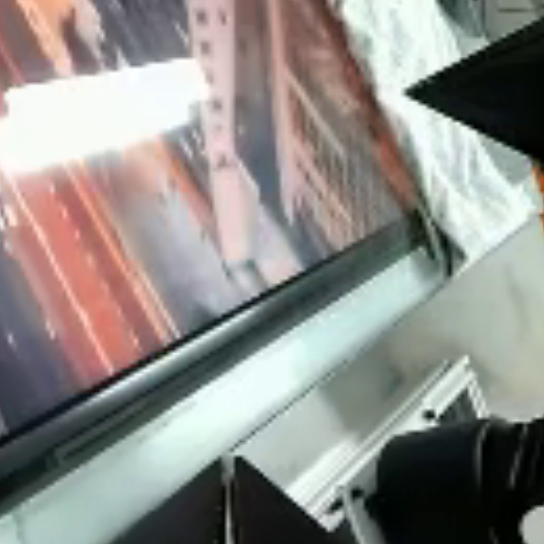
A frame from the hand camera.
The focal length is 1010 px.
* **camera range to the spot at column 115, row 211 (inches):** 21
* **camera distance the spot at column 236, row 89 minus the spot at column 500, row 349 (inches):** -10
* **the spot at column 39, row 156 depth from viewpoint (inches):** 20
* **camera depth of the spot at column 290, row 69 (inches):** 29
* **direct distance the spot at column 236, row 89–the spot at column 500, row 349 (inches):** 15
